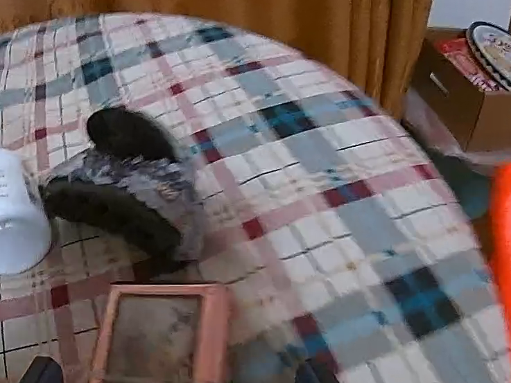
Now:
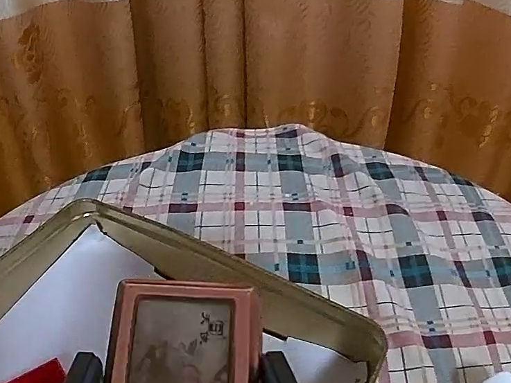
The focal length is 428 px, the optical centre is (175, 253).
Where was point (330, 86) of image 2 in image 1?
[18, 0]
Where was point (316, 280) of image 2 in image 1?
out of view
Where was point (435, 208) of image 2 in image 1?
[35, 52]
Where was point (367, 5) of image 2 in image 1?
out of view
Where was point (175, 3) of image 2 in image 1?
out of view
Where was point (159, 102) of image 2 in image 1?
out of view
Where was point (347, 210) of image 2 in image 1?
out of view
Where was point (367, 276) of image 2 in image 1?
out of view
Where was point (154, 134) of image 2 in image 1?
out of view
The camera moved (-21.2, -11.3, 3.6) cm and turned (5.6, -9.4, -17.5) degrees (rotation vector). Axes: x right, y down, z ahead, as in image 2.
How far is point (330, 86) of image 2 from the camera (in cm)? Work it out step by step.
Match in image 1: (18, 0)
Lens distortion: too large to triangulate
Depth by eye ≈ 46.8 cm
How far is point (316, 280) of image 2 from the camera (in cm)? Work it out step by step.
Match in image 1: out of view, so can't triangulate
Depth by eye ≈ 25.6 cm
